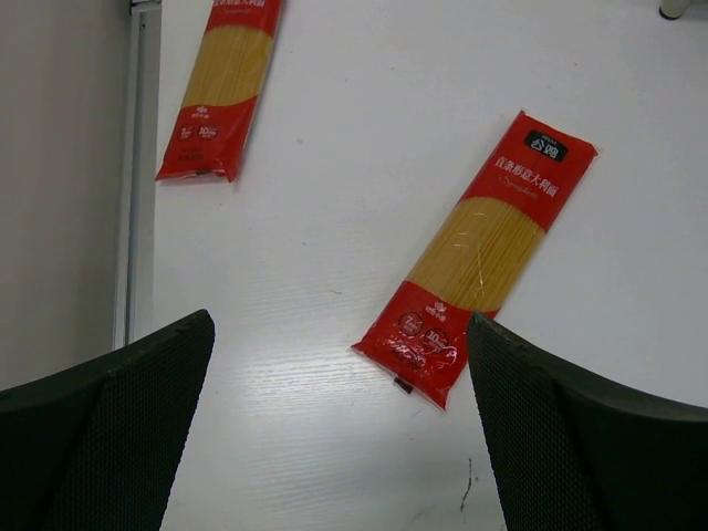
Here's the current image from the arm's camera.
### What depth would a depth sensor at the camera report for the surface at [651, 321], in centimeters?
37.7 cm

### What depth would a depth sensor at the camera report for the surface at [276, 194], in centimeters?
43.1 cm

### What depth would a depth sensor at the camera report for the surface at [4, 218], in centimeters?
38.9 cm

### What depth would a depth sensor at the camera report for the surface at [428, 290], in centimeters?
36.5 cm

### What depth would a depth sensor at the camera report for the surface at [623, 245], in centimeters?
40.0 cm

### What depth would a depth sensor at the camera report for the surface at [94, 221], in centimeters?
44.1 cm

### Let me know the depth of the surface at [683, 395]. In centimeters, please.
35.6 cm

